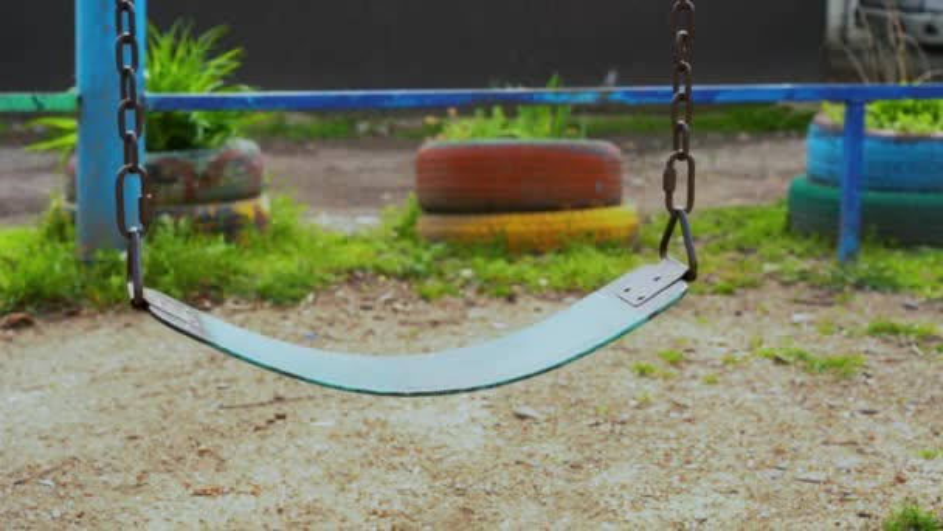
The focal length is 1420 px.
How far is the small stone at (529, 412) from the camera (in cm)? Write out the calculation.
Opposite edges: (513, 413), (542, 415)
True size ≈ 7.3 cm
Size in pixels = √((542 - 513)² + (415 - 413)²) = 29 px
Depth = focal length · true size / size in pixels = 1420 · 7.3 / 29 = 357.4 cm
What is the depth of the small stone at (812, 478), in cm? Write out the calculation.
Opposite edges: (793, 477), (827, 477)
True size ≈ 7.4 cm
Size in pixels = 827 - 793 = 34 px
Depth = focal length · true size / size in pixels = 1420 · 7.4 / 34 = 309.1 cm
